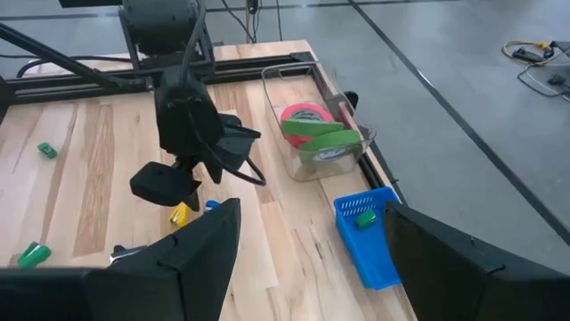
The horizontal and vertical correction to target the blue basket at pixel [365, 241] is 0.129 meters right and 0.252 meters down.
The gripper's remaining advance to be level with the blue basket is 0.329 meters.
